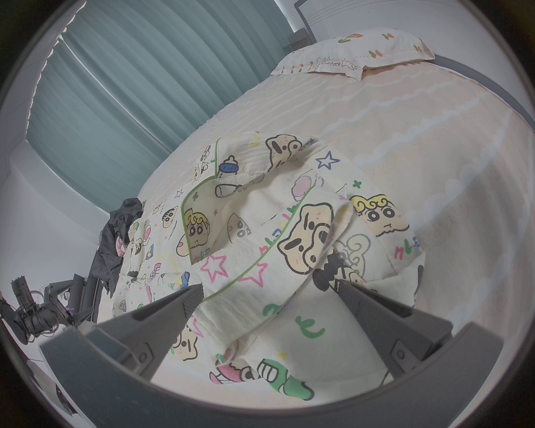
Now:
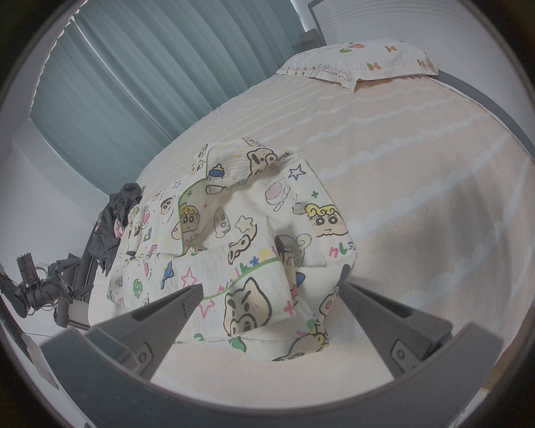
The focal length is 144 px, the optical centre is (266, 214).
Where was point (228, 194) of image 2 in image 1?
[242, 196]
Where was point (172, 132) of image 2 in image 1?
[170, 145]
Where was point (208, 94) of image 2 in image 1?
[204, 104]
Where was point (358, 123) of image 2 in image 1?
[379, 107]
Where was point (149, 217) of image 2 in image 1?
[150, 232]
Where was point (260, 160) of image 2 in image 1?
[282, 149]
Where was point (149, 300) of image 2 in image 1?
hidden
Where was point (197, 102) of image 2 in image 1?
[194, 113]
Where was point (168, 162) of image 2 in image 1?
[168, 174]
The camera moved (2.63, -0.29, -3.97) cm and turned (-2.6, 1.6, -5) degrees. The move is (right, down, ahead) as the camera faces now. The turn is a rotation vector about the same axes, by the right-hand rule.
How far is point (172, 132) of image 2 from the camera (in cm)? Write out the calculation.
Match in image 1: (170, 145)
Lens distortion: too large to triangulate
Estimated depth: about 122.8 cm
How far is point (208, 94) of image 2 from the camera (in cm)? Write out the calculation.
Match in image 1: (204, 104)
Lens distortion: too large to triangulate
Estimated depth: about 103.5 cm
